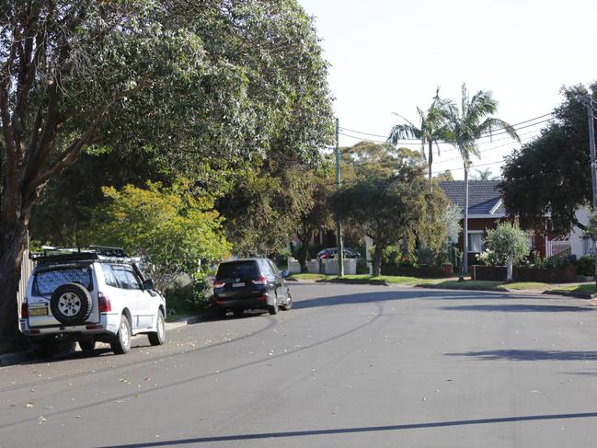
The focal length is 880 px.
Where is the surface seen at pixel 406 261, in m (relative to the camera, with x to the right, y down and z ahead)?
(6.93, 2.43, 56.34)

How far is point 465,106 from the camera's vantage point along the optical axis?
5212 cm

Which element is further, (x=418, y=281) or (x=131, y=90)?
(x=418, y=281)

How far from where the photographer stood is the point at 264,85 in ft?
59.6

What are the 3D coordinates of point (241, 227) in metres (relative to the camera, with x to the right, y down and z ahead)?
(-2.34, 0.15, 35.94)

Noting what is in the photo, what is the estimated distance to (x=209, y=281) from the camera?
3108 cm

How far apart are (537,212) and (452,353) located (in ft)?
102

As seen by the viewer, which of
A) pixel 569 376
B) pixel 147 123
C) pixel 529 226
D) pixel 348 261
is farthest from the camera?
pixel 348 261

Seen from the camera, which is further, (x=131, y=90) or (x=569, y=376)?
(x=131, y=90)

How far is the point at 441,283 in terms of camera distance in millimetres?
45906

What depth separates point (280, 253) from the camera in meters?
72.2

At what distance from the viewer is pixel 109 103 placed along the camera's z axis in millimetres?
16703

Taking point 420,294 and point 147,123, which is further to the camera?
point 420,294

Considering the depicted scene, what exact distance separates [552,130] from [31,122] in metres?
28.9

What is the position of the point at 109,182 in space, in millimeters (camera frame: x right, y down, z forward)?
(-6956, -1527, 32281)

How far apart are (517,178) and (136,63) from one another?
32.6m

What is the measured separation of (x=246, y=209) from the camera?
34812mm

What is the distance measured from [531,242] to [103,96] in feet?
150

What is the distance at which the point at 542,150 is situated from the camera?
43688 millimetres

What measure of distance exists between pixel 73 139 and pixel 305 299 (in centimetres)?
1439

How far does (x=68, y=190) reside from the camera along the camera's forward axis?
34812 millimetres

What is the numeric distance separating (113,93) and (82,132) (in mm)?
4265

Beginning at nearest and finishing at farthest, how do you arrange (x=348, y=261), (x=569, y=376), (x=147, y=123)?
(x=569, y=376) → (x=147, y=123) → (x=348, y=261)
